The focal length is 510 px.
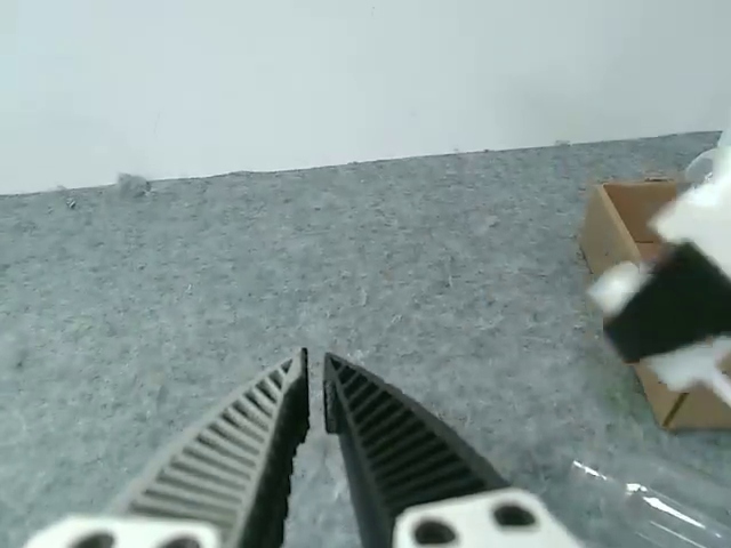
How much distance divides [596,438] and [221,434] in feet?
0.949

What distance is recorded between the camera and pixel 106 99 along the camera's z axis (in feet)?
1.904

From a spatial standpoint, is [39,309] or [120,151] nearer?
[39,309]

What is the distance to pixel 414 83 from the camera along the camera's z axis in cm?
57.5

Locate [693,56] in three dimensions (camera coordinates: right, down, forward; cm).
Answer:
(35.3, -23.8, 55.0)

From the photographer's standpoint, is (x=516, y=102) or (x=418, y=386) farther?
(x=516, y=102)

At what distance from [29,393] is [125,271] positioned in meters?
0.136

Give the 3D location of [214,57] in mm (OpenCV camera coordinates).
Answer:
(-160, -236, 552)

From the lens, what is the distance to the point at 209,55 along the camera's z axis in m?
0.551

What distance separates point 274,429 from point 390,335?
30.1 cm

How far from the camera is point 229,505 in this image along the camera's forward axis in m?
0.080

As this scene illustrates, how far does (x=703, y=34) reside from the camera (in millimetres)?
533

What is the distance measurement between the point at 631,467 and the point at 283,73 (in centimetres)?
48.9

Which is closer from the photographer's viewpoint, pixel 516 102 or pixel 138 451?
pixel 138 451

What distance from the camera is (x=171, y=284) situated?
46.0 centimetres

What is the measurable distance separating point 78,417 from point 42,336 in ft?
0.334

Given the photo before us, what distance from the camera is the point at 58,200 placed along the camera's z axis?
57.1 centimetres

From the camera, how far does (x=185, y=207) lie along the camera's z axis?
0.549m

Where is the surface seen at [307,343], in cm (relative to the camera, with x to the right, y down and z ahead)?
(-4.3, 4.9, 39.6)

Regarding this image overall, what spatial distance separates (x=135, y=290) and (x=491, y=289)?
310 millimetres

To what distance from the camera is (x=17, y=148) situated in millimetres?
607
